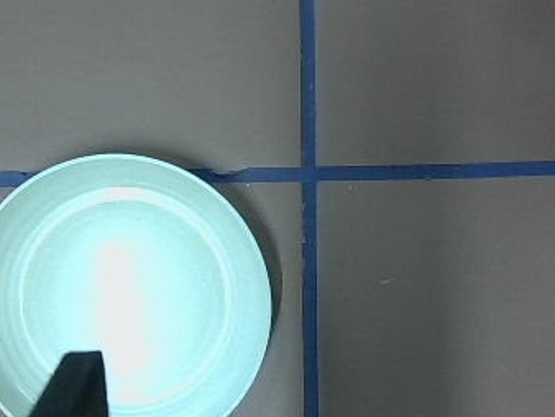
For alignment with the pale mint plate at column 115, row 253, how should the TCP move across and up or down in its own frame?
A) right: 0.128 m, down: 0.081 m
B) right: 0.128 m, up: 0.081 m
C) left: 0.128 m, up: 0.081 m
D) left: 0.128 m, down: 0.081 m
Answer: D
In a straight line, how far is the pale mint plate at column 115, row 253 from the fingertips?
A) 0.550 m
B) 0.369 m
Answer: B
